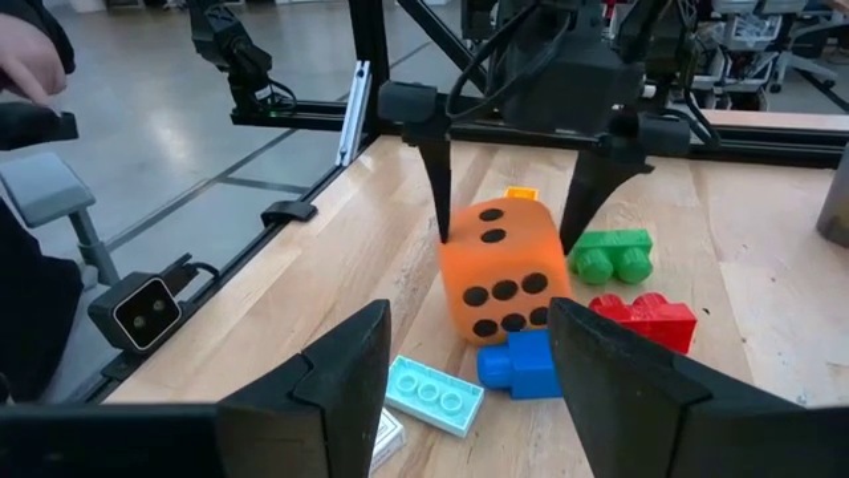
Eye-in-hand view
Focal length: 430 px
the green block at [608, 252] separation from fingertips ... 0.281 metres
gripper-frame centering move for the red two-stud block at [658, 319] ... right 0.144 metres, down 0.093 metres
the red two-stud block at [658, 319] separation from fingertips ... 0.228 metres
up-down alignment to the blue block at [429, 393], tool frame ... down 0.132 metres
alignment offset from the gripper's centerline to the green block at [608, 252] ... right 0.139 metres, down 0.078 metres
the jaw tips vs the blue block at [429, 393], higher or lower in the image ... higher
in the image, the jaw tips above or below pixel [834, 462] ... above
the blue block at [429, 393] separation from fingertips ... 0.183 metres
